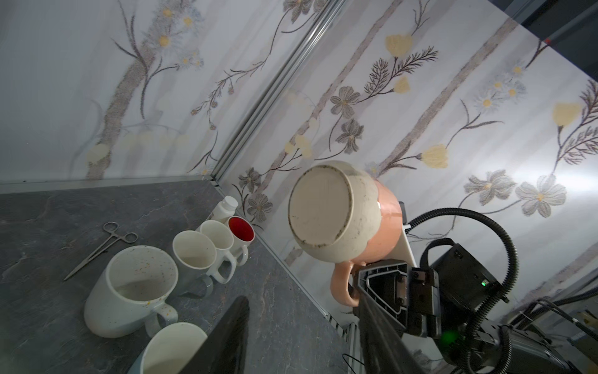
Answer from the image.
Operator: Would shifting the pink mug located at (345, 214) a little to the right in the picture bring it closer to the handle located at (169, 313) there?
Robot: no
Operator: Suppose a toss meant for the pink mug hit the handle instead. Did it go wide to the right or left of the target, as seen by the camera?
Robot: left
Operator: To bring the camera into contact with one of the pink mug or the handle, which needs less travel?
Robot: the pink mug
